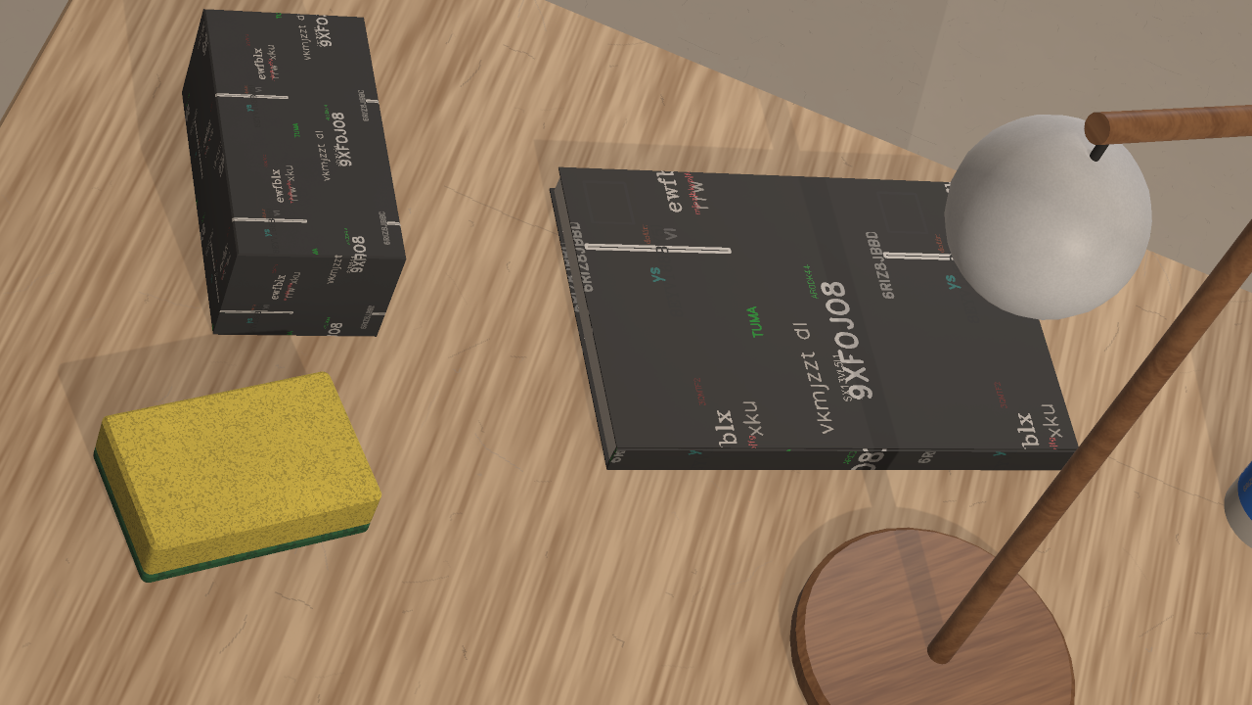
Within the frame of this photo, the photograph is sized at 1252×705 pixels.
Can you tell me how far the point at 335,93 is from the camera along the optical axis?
4.238 feet

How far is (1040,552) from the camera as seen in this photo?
4.387 ft

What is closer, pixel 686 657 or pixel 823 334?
pixel 686 657

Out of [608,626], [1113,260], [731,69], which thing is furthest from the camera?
[731,69]

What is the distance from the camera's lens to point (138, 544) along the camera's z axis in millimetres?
1183

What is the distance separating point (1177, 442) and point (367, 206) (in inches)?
16.69

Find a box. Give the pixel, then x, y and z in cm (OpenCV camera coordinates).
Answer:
[290,175], at (-14.7, -7.8, 125.7)

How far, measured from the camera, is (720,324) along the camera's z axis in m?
1.337

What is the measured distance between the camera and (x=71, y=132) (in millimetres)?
1313

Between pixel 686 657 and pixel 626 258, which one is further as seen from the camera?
pixel 626 258

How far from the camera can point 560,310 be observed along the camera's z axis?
1337 millimetres

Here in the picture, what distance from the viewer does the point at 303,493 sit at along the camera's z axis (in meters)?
1.203

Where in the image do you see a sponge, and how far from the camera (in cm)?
(235,475), 119.8 cm

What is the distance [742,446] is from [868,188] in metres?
0.181

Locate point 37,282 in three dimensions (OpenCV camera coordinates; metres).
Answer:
(-0.260, -0.031, 1.261)

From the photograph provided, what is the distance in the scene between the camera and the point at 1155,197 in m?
2.815

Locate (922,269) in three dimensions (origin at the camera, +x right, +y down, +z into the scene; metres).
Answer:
(0.145, -0.040, 1.394)

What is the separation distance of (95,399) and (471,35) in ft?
0.979

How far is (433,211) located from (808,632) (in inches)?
10.69
